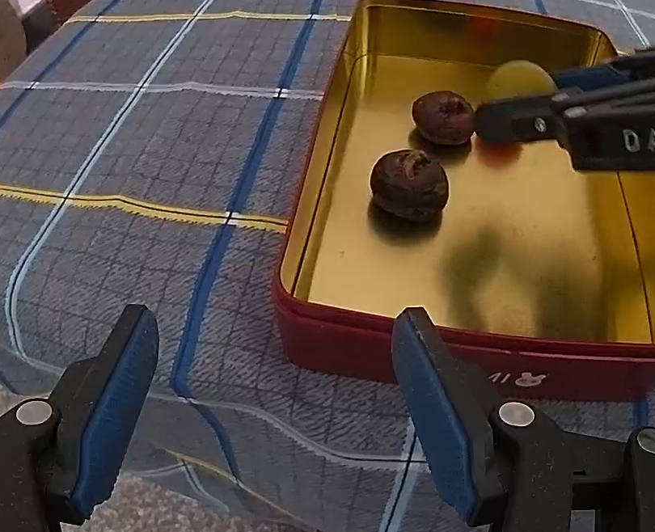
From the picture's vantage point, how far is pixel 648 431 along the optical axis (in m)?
0.074

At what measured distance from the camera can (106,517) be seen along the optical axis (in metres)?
0.698

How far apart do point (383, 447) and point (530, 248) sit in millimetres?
122

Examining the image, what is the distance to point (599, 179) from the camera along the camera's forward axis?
264 millimetres

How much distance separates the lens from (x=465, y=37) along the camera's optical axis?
0.307m

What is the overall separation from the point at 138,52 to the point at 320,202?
221 mm

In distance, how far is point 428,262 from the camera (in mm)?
235

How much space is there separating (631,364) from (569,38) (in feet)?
0.767

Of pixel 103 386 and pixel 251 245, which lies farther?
pixel 251 245

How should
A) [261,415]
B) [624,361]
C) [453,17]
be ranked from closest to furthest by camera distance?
1. [624,361]
2. [261,415]
3. [453,17]

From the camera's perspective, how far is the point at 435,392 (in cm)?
9.2

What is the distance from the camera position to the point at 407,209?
233 millimetres

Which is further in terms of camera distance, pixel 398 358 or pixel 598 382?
pixel 598 382

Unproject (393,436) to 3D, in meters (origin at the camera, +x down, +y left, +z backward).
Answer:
(0.069, -0.027, -0.191)

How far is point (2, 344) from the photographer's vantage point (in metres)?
0.237

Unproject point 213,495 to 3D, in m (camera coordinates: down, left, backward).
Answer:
(0.195, 0.089, -0.380)

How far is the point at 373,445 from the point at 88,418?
0.453 ft
